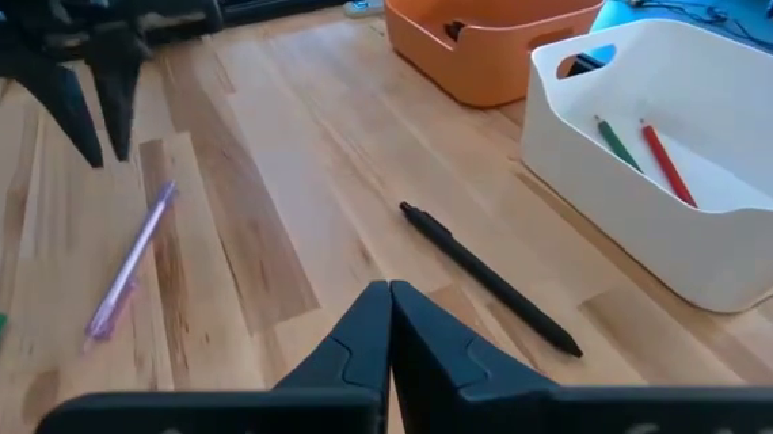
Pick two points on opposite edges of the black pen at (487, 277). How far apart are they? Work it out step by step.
True size ~ 14.2 cm
Endpoints: (401, 203), (579, 356)
Apparent size = sqrt((579 - 401)**2 + (356 - 203)**2) = 235 px
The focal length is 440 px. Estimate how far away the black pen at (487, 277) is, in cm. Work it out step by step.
Distance from the camera = focal length * true size / apparent size = 440 * 14.2 / 235 = 26.6 cm
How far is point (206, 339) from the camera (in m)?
0.247
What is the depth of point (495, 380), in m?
0.061
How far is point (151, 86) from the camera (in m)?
0.460
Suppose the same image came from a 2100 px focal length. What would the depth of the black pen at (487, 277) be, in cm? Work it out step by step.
Distance from the camera = focal length * true size / apparent size = 2100 * 14.2 / 235 = 126.9 cm
